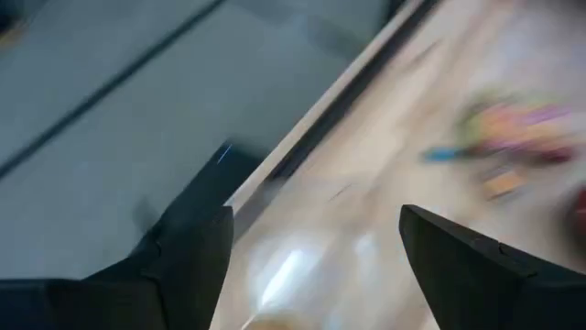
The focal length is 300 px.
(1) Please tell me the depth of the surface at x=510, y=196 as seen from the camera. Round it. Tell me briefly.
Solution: It's roughly 38 cm from the lens.
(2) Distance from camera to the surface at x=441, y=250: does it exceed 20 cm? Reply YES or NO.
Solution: NO
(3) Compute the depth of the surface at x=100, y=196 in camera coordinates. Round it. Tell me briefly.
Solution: It's roughly 138 cm from the lens.
